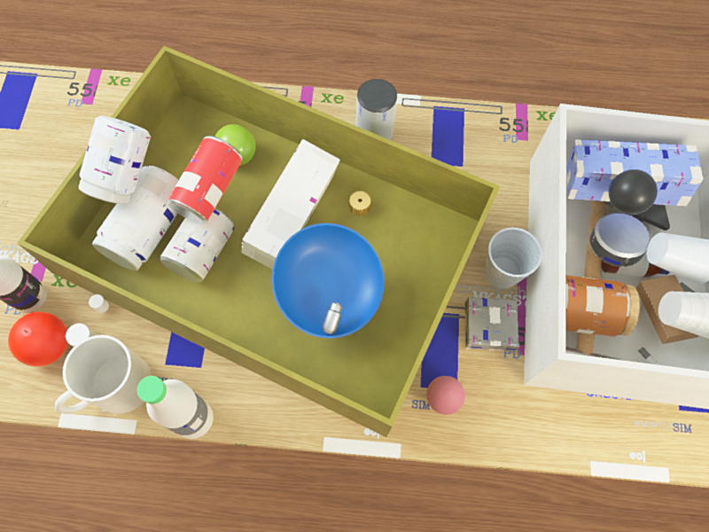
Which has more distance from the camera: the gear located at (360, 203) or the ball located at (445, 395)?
gear
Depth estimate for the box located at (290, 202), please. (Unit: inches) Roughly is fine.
40
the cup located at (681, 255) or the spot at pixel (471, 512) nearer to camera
cup located at (681, 255)
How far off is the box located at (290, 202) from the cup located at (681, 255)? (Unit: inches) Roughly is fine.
23
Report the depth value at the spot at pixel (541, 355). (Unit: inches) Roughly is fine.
36
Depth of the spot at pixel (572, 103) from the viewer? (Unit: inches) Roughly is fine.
86
